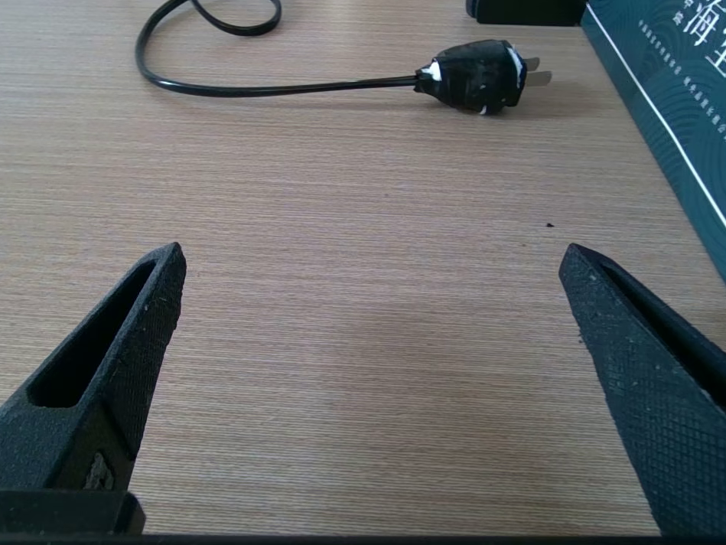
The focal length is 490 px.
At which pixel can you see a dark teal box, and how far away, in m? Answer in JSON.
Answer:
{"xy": [723, 127], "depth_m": 0.180}

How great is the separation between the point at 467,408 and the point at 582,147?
139mm

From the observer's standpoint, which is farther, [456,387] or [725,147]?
[725,147]

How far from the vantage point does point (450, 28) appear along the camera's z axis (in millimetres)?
289

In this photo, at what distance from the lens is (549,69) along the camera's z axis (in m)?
0.263

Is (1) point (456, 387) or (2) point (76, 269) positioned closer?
(1) point (456, 387)

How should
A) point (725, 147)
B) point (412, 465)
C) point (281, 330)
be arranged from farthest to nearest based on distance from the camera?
point (725, 147)
point (281, 330)
point (412, 465)

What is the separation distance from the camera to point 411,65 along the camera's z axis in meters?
0.261

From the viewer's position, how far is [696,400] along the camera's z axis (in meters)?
0.078

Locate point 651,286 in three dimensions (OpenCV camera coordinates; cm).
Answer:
(9.8, 0.5, 17.4)

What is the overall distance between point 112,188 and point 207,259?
5.8 cm

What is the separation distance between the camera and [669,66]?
214mm

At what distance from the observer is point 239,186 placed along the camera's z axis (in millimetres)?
198

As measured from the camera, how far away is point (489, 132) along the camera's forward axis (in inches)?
8.87

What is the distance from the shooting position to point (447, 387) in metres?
0.144

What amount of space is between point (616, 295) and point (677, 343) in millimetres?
14

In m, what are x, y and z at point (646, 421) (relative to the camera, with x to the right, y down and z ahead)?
(0.051, 0.027, 0.090)
